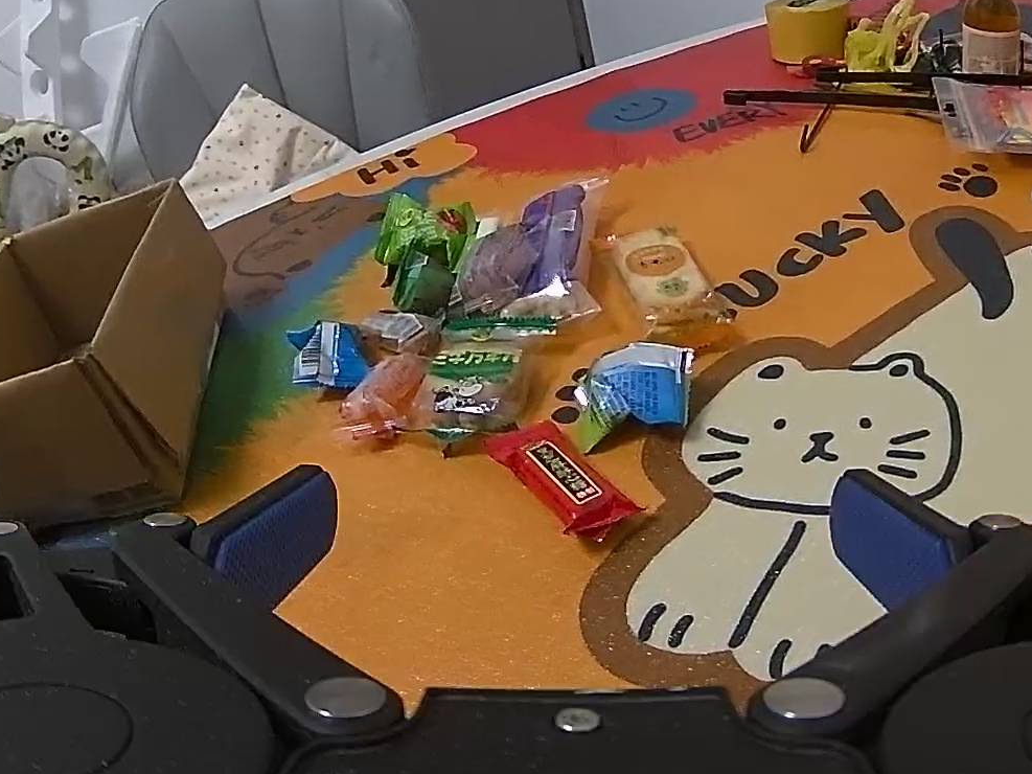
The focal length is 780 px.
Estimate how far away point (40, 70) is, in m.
1.556
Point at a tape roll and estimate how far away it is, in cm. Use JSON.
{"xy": [806, 27], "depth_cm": 65.7}
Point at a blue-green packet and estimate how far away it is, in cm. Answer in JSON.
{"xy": [634, 395], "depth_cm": 33.3}
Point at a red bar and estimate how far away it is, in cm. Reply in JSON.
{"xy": [564, 480], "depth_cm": 30.7}
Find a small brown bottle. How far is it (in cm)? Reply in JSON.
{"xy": [988, 4], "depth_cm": 54.3}
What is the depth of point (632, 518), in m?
0.308
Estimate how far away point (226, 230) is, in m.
0.631
